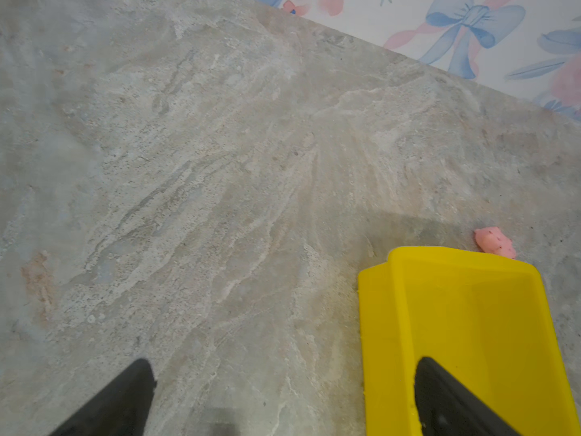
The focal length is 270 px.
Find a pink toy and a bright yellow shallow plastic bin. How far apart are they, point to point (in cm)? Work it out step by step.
Pink toy: at (494, 243), depth ≈ 34.5 cm
Bright yellow shallow plastic bin: at (453, 305), depth ≈ 32.2 cm
Gap across the image ≈ 9.4 cm
Depth gap = 34.5 − 32.2 = 2.3 cm
Total distance = √(gap across the image² + depth gap²) = √(9.4² + 2.3²) = 9.7 cm
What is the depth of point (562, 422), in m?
0.24
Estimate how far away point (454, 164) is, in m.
0.41
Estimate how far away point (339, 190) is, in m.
0.33
